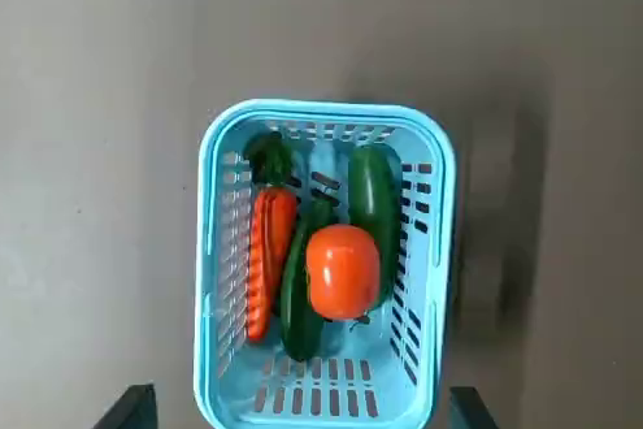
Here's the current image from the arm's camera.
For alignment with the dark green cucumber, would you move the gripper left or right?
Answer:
right
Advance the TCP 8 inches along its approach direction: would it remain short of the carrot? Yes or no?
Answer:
Yes.
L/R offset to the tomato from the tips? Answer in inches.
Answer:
right: 0.6
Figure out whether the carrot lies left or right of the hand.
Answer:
left
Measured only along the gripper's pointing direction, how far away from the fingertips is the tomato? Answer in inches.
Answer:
11.4
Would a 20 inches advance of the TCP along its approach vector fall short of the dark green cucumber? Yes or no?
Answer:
No.
